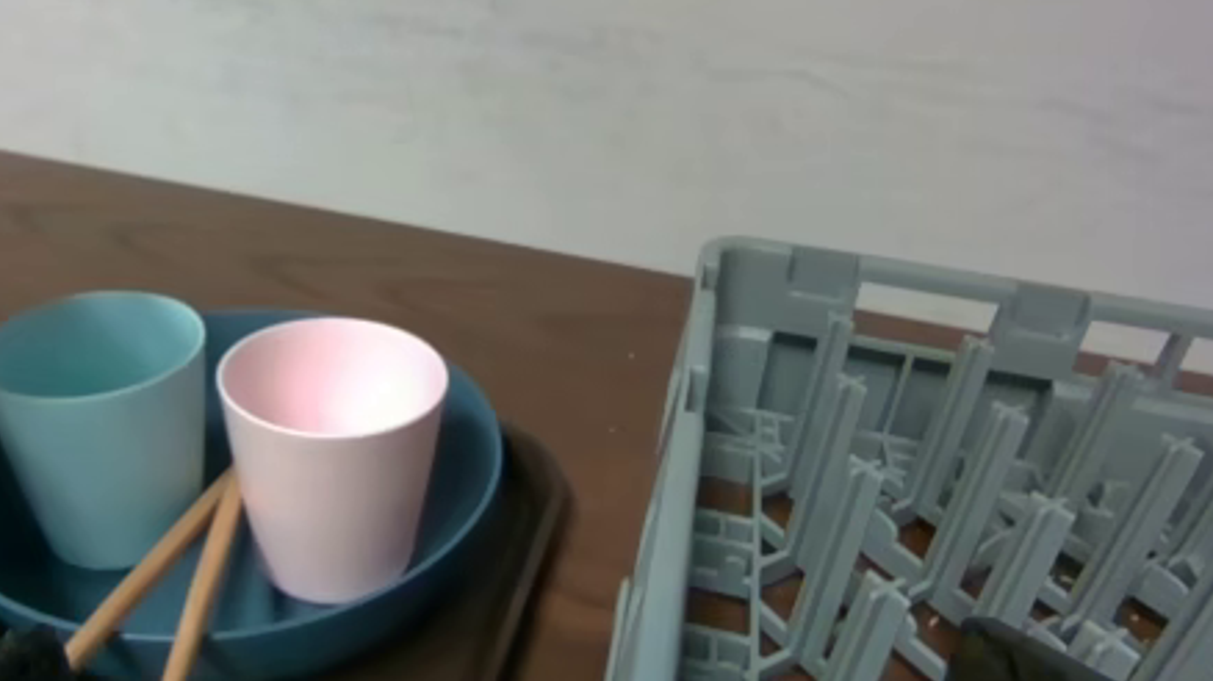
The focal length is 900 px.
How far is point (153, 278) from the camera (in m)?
0.549
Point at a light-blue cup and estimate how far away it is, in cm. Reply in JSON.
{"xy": [92, 364], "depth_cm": 33.3}
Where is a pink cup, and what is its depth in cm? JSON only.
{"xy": [333, 380], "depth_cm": 32.7}
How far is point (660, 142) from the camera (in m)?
0.568
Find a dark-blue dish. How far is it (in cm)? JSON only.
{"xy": [278, 638], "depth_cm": 26.6}
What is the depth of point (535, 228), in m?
0.622
